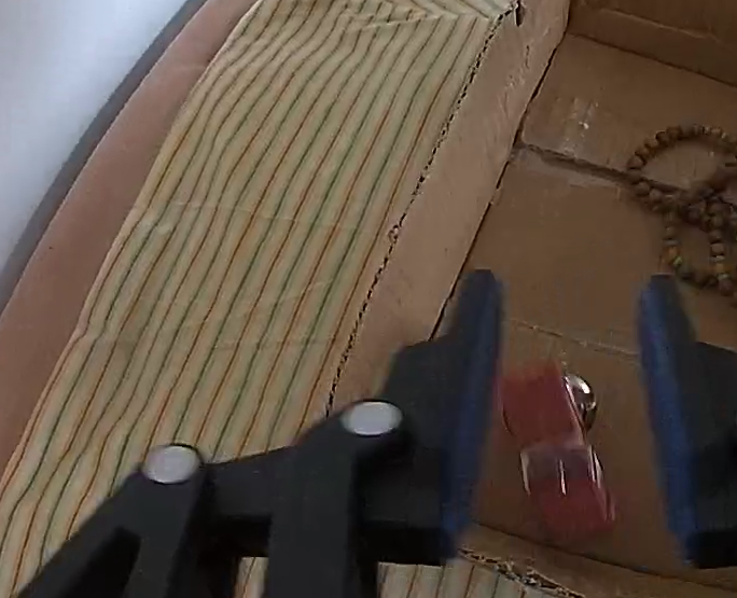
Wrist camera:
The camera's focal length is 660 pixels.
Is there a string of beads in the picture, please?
Yes, there is.
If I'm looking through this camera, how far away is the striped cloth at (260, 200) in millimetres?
298 millimetres
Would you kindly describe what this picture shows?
A black gripper with blue-lined fingers is held over a shiny red object in an open cardboard box, with a string of brown beads nearby and a striped cloth beside the box.
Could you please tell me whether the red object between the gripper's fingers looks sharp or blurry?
It looks somewhat blurry.
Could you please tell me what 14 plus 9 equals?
It equals 23.
